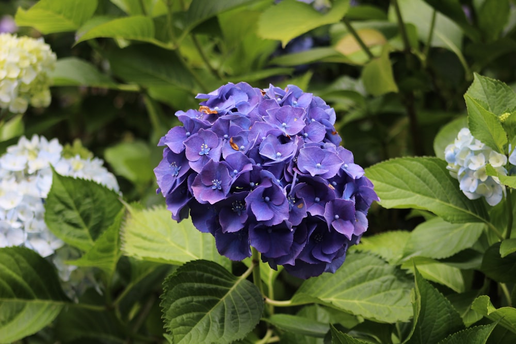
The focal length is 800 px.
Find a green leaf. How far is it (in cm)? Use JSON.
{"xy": [424, 189], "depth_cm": 68.4}
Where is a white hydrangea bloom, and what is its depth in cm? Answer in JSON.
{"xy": [474, 167], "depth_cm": 64.6}
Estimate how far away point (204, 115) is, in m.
0.62
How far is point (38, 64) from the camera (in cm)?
85.0
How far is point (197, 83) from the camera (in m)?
0.91
